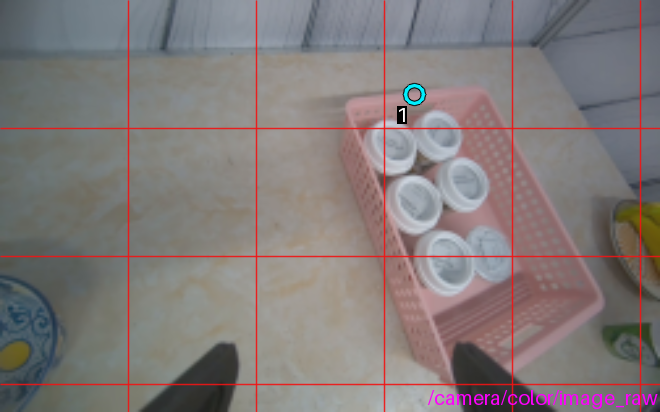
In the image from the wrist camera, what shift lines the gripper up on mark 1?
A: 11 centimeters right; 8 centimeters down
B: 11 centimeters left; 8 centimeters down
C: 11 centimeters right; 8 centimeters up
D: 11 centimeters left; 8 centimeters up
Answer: C
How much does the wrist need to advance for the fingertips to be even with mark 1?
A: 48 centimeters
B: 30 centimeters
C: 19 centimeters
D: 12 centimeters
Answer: B
